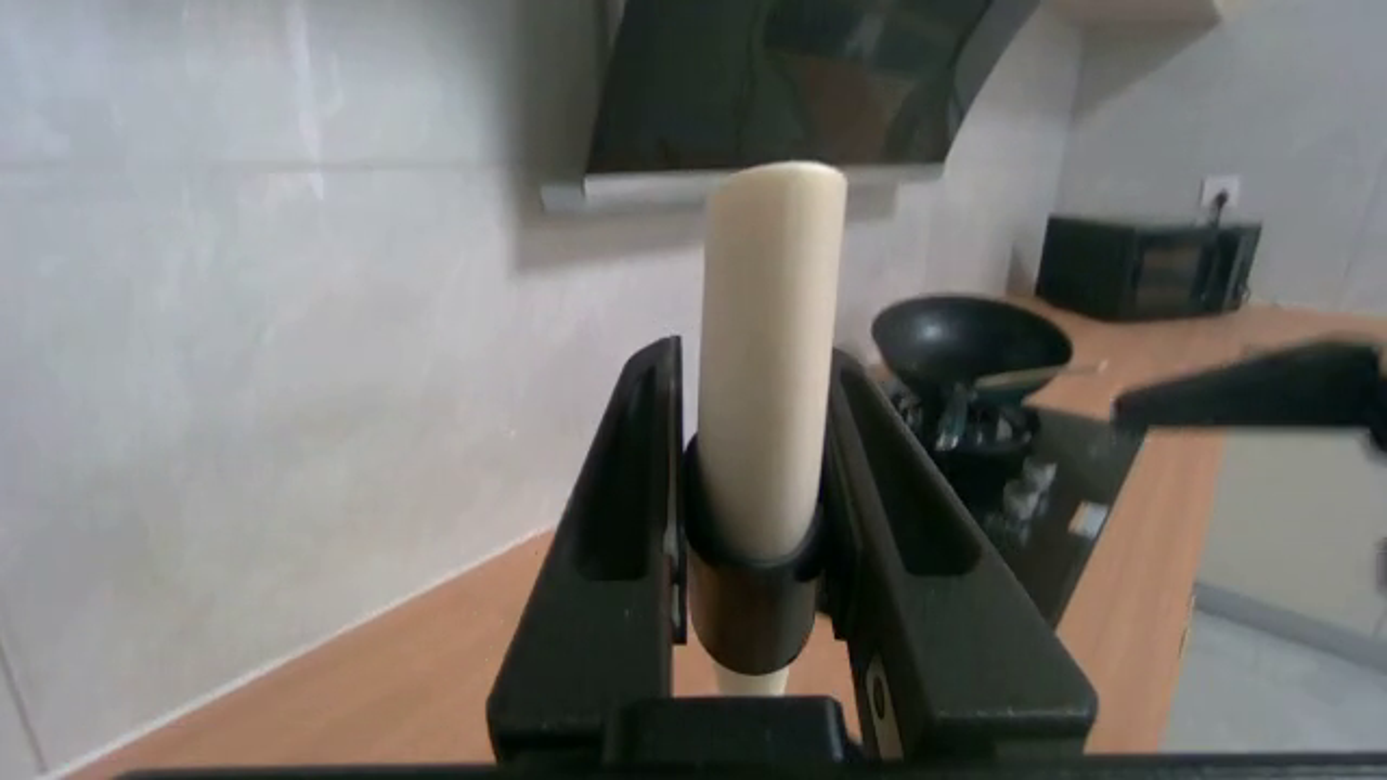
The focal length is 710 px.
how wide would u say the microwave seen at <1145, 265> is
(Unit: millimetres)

Somewhere near 203 millimetres.

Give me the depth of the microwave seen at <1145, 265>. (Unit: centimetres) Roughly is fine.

The depth is 146 centimetres.

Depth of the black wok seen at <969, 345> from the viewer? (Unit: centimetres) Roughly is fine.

Maybe 102 centimetres.

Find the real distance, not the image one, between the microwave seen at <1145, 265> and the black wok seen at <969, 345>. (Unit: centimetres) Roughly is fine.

I'd say 72 centimetres.

